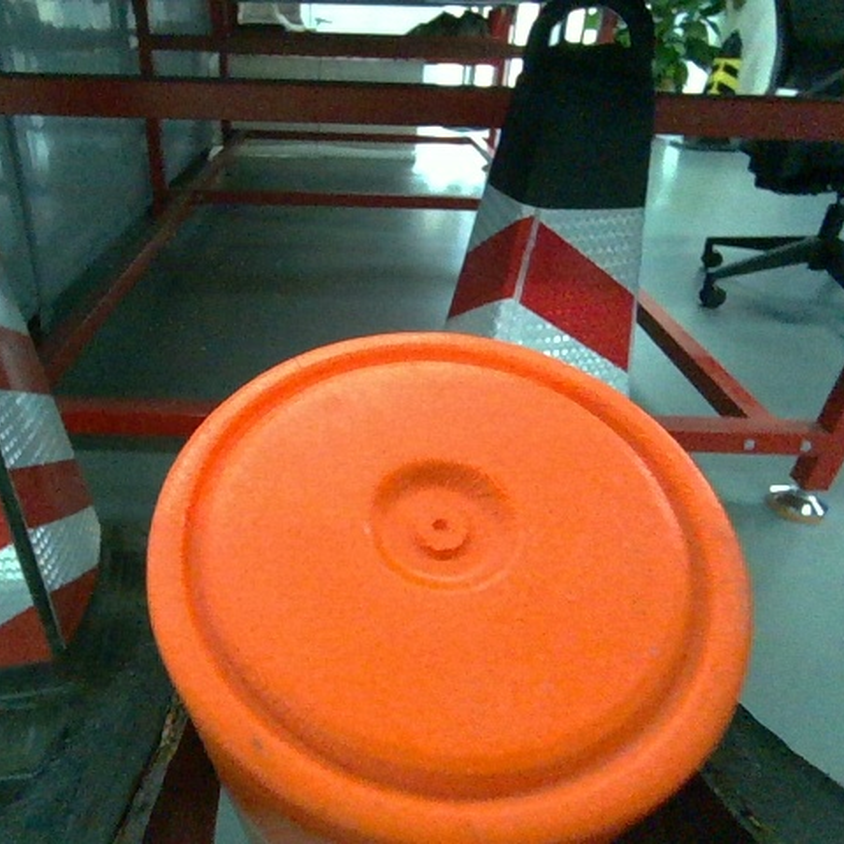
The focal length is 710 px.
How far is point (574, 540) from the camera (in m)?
0.06
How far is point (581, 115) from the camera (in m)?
0.54
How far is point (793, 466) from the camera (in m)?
1.19
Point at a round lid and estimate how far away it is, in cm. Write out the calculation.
Pixel: (449, 588)
Opposite edges: (148, 588), (746, 588)
Size in the image = 746 - 148 = 598 px
Actual size ≈ 5.3 cm
Depth = focal length * actual size / size in the image = 710 * 5.3 / 598 = 6.3 cm
